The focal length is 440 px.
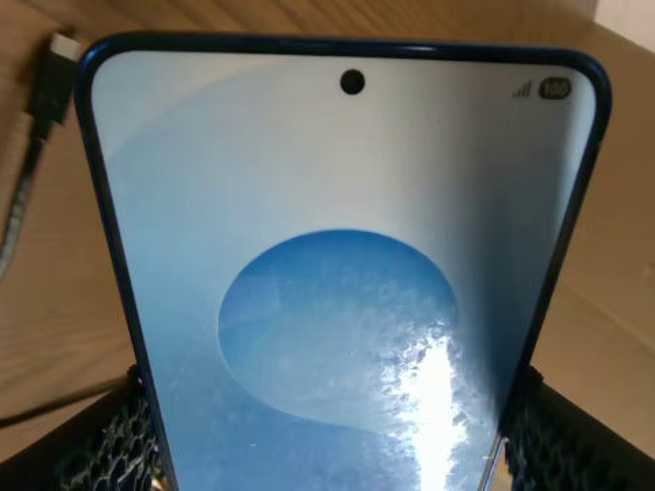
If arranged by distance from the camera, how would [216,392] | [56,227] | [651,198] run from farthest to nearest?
1. [651,198]
2. [56,227]
3. [216,392]

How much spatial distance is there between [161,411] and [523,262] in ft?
0.241

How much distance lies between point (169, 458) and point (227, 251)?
2.05 inches

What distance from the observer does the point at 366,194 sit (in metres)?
0.069

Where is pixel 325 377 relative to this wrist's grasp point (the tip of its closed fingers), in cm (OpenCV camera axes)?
(-0.2, -0.9, -1.2)

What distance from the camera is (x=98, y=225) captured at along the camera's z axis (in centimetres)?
22.6

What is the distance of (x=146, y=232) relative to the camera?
7.1cm

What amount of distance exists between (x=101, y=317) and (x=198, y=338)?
0.769 feet

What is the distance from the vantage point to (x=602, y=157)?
79.8 cm

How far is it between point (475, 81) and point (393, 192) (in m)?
0.020

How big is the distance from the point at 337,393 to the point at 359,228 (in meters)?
0.035

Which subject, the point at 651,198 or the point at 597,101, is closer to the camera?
the point at 597,101

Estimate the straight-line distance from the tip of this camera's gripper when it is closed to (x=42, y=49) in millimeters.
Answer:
149

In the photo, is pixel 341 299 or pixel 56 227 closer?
pixel 341 299

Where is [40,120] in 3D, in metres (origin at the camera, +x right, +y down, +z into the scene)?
(-0.096, -0.042, 0.150)

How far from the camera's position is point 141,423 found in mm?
87

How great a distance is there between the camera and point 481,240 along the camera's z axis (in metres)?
0.072

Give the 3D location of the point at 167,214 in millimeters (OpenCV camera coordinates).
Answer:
(-25, -5, 70)

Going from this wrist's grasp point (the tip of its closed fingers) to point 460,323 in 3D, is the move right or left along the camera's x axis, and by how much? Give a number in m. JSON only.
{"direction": "right", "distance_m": 0.023}

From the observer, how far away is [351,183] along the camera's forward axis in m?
0.068

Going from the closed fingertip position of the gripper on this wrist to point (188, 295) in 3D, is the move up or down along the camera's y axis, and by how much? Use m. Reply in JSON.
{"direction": "up", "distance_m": 0.025}

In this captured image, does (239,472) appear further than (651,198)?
No

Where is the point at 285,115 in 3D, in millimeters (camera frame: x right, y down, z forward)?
(-6, -19, 64)

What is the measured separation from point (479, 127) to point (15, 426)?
345mm

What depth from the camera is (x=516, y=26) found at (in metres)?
0.498

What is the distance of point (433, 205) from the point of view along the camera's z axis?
7.0 cm

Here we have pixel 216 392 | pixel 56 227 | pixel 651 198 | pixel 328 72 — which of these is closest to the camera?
pixel 328 72
